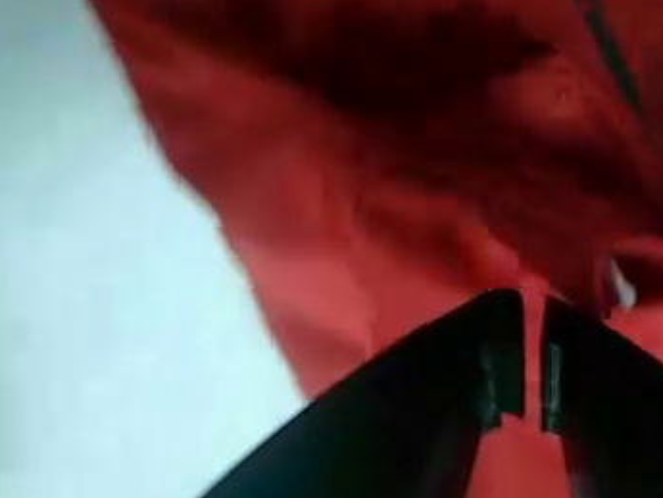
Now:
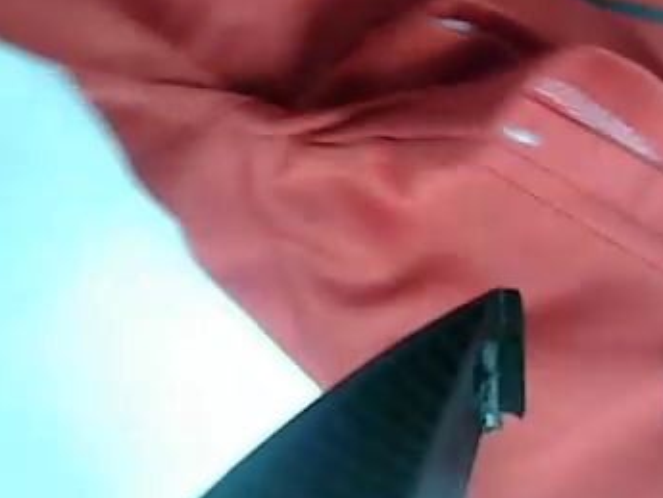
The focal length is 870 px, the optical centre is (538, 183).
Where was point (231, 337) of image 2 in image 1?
[163, 345]
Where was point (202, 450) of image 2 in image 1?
[96, 445]
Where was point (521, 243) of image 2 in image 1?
hidden
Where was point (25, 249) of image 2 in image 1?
out of view
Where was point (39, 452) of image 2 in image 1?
out of view
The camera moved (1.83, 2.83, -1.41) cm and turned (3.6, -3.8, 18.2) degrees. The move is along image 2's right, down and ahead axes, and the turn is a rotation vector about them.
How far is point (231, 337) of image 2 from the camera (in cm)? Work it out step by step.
Same point in image 1: (163, 345)
Lens distortion: small
Without the rotation = (163, 345) rotated by (-3.6, 3.8, -18.2) degrees = (300, 497)
Parallax in y = 497 - 337 = 160 px
Pixels from centre = 497 - 183 = 314 px
Depth = (focal length * move down - pixels from centre * move ahead) / parallax = (870 * 2.83 - 314 * (-1.41)) / 160 = (2462.1 - (-442.74)) / 160 = 2904.84 / 160 = 18.2 cm
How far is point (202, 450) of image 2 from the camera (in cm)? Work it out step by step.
Same point in image 1: (96, 445)
Lens distortion: small
Without the rotation = (96, 445) rotated by (-3.6, 3.8, -18.2) degrees = (266, 614)
Parallax in y = 614 - 450 = 164 px
Pixels from centre = 614 - 183 = 431 px
Depth = (focal length * move down - pixels from centre * move ahead) / parallax = (870 * 2.83 - 431 * (-1.41)) / 164 = (2462.1 - (-607.71)) / 164 = 3069.81 / 164 = 18.7 cm
